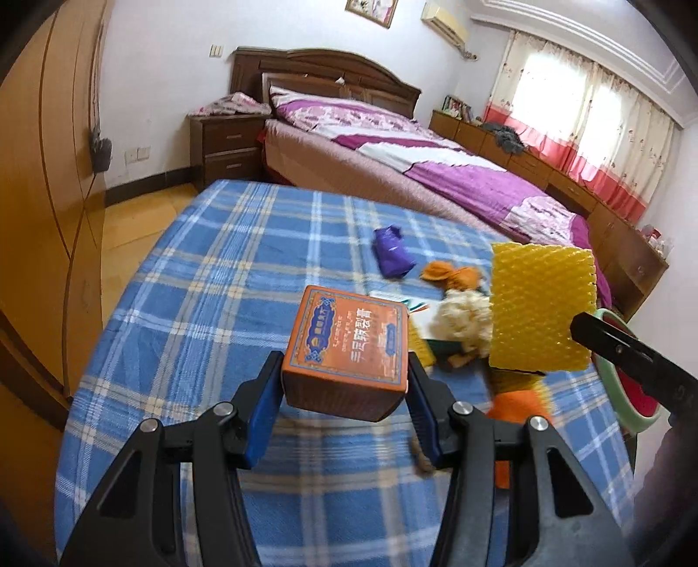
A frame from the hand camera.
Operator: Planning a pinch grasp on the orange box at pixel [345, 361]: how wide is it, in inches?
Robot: 1.8 in
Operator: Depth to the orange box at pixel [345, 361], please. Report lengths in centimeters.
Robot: 9.5 cm
